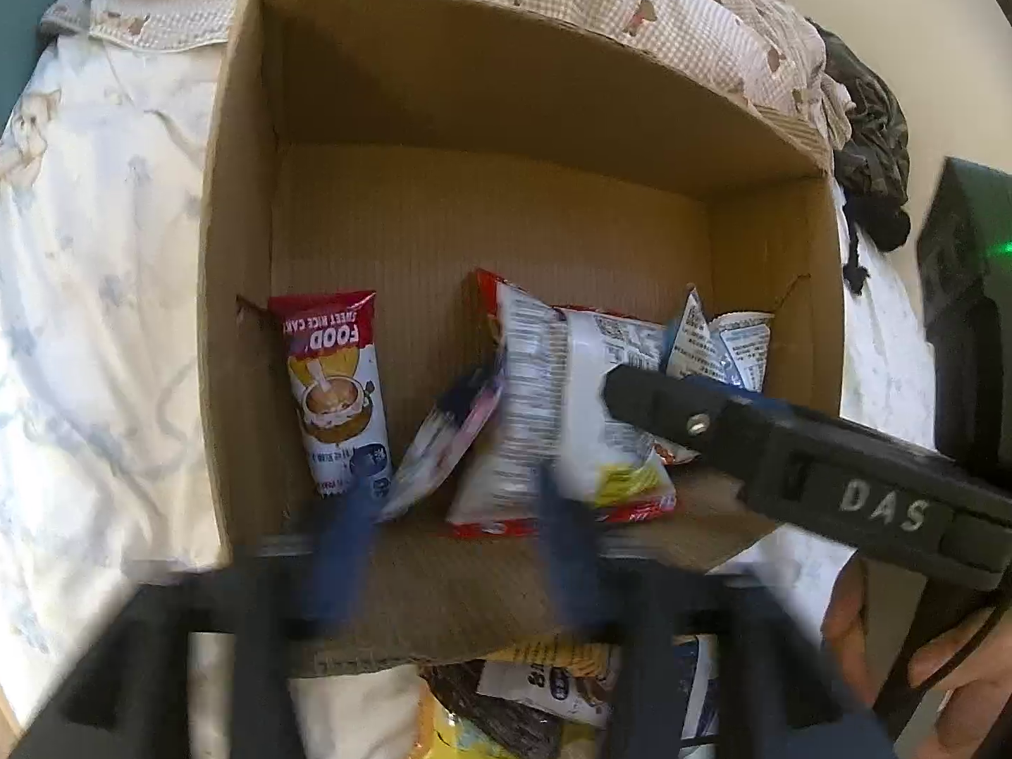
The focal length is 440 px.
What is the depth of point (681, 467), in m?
0.219
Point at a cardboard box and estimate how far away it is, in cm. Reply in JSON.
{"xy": [399, 139], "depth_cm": 17.9}
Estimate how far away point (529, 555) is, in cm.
15.0
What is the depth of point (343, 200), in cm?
17.9
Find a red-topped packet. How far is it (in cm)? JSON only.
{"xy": [328, 330], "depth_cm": 16.7}
